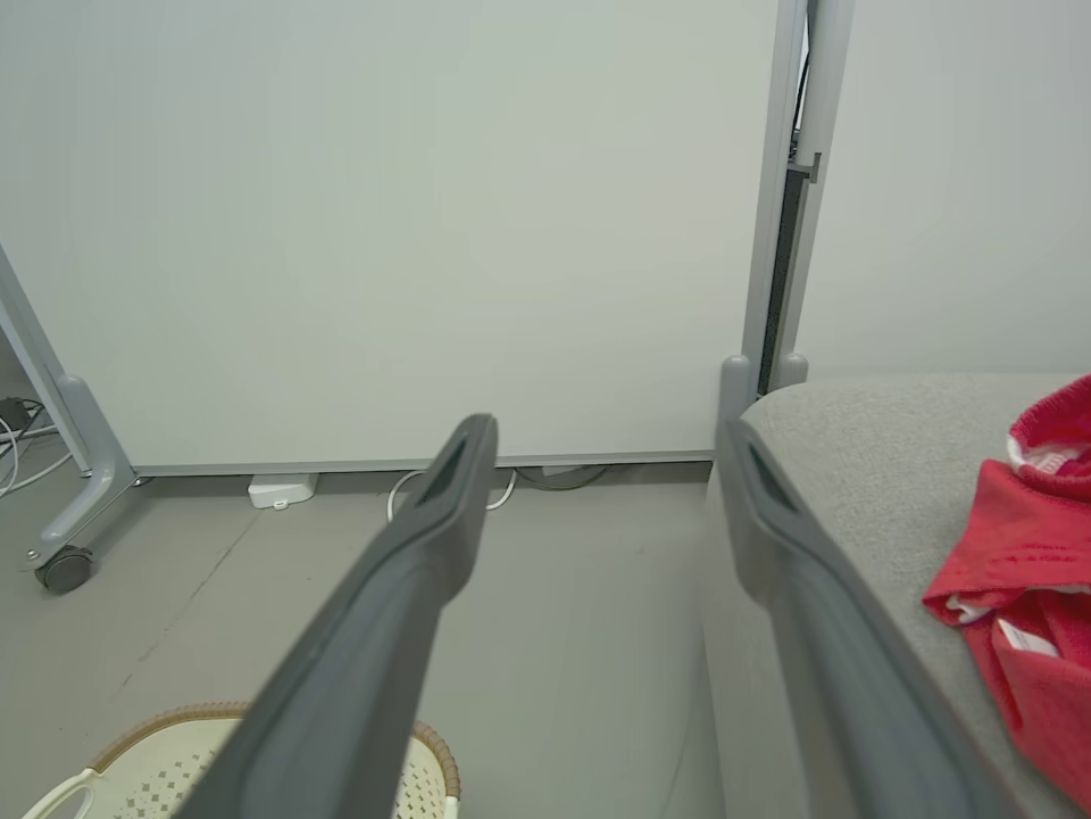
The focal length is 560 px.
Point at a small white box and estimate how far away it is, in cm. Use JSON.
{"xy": [279, 490], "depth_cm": 87.8}
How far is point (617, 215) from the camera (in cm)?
67.0
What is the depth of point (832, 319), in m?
0.748
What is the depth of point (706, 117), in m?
0.616
